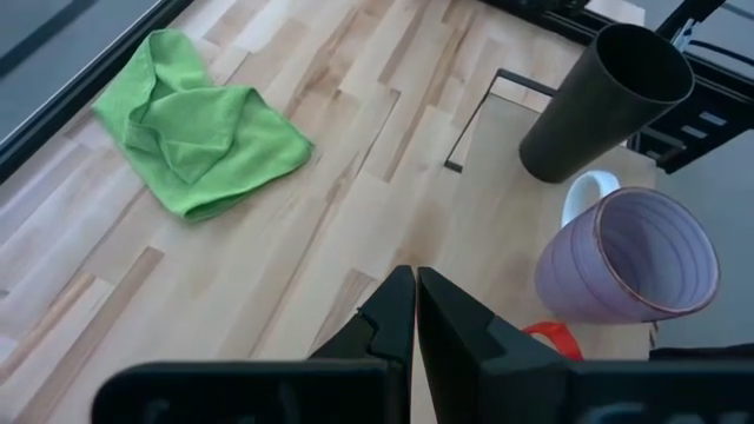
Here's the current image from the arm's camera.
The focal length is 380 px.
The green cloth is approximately seven inches in width.
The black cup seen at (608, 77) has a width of three inches.
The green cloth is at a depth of nineteen inches.
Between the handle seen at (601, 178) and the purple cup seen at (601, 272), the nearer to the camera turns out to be the purple cup.
